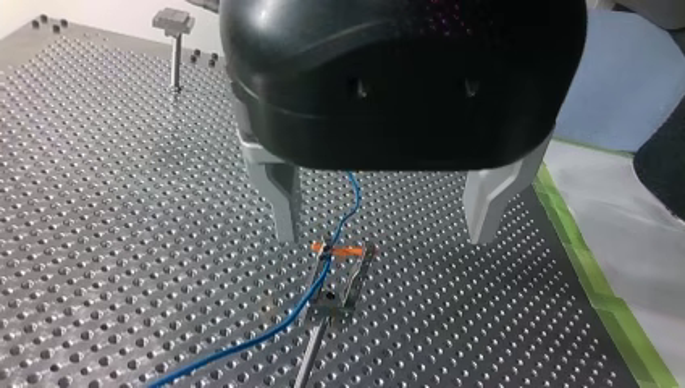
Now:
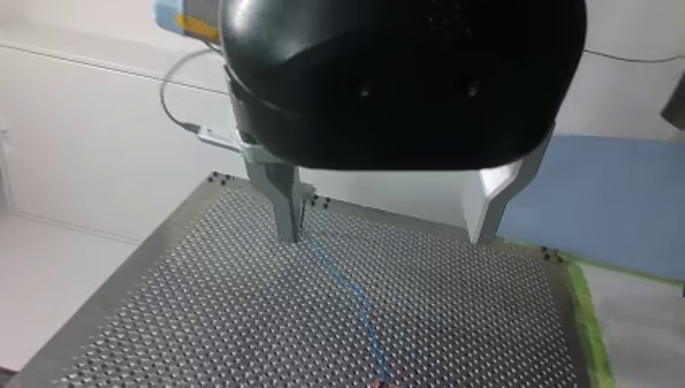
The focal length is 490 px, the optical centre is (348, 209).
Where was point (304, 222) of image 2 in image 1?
[182, 80]
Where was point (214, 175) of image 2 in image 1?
[41, 19]
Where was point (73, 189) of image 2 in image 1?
out of view
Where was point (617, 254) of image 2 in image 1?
[560, 126]
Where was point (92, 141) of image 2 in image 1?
out of view
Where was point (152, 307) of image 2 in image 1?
out of view
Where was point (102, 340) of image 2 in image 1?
out of view
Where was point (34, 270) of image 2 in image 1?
out of view
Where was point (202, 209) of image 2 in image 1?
[22, 58]
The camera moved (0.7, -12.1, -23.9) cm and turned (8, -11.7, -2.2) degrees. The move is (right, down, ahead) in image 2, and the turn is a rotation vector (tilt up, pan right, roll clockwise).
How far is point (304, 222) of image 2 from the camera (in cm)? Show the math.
Match in image 1: (182, 80)
Lens distortion: small
Without the rotation = (182, 80) rotated by (-8, 11.7, 2.2) degrees = (294, 151)
Disparity in y = 151 − 222 = -71 px
Pixels from centre = 151 − 209 = -58 px
Depth = (focal length × move down − pixels from centre × move ahead) / disparity = (490 × (-12.1) − (-58) × (-23.9)) / (-71) = (-5929 − 1386.2) / (-71) = -7315.2 / (-71) = 103.0 cm
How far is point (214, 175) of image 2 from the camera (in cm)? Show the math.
Match in image 1: (41, 19)
Lens distortion: small
Without the rotation = (41, 19) rotated by (-8, 11.7, 2.2) degrees = (180, 100)
Disparity in y = 100 − 175 = -75 px
Pixels from centre = 100 − 209 = -109 px
Depth = (focal length × move down − pixels from centre × move ahead) / disparity = (490 × (-12.1) − (-109) × (-23.9)) / (-75) = (-5929 − 2605.1) / (-75) = -8534.1 / (-75) = 113.8 cm
